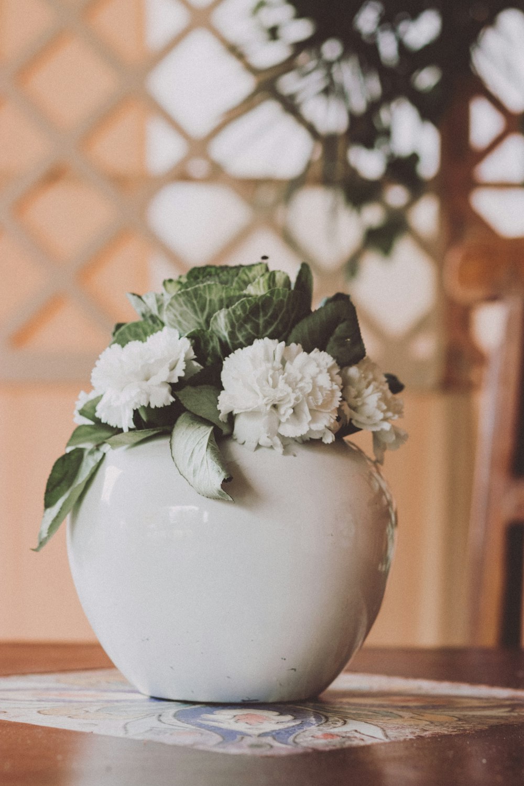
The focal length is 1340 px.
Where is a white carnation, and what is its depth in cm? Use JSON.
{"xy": [280, 394], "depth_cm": 69.3}
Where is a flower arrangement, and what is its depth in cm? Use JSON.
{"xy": [227, 380], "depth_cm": 70.4}
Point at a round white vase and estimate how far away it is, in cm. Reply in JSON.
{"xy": [232, 570], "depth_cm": 68.9}
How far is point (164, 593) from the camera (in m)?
0.697
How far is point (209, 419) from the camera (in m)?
0.706
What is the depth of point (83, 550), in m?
0.725
